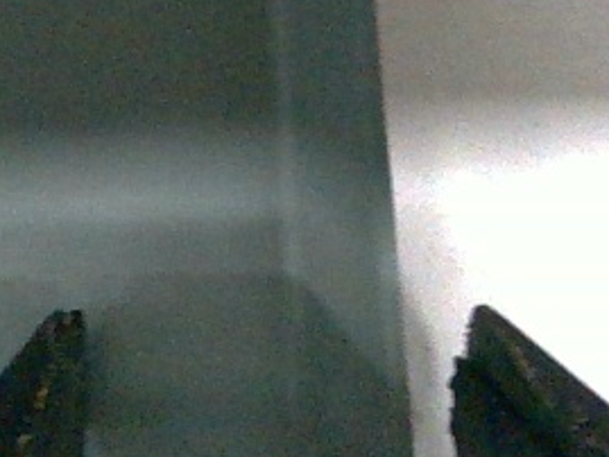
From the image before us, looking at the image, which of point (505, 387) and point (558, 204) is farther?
point (558, 204)

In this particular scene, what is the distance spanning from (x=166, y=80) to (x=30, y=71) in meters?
0.017

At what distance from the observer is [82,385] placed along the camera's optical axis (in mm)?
83

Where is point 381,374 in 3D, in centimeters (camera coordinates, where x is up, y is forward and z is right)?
(-1.5, 10.0, 0.8)

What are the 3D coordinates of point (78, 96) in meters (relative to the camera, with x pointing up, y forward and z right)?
(0.016, 0.109, -0.028)

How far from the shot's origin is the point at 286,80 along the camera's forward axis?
4.39 inches

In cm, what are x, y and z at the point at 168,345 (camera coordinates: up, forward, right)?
(-1.3, 10.4, -1.5)

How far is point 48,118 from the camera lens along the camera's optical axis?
10.8 centimetres

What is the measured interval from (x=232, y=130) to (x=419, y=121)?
0.076ft

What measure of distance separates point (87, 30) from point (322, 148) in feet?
0.107

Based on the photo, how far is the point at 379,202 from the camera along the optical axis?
10.5 centimetres

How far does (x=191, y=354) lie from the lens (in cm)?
10.4

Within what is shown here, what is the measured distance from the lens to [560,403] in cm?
8.5

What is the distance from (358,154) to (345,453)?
0.109 feet

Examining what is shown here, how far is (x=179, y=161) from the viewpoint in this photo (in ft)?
0.355

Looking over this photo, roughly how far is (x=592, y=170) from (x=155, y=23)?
5.6 cm

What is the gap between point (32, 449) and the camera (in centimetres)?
7.6

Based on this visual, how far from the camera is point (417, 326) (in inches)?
3.80

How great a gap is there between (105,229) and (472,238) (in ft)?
0.141
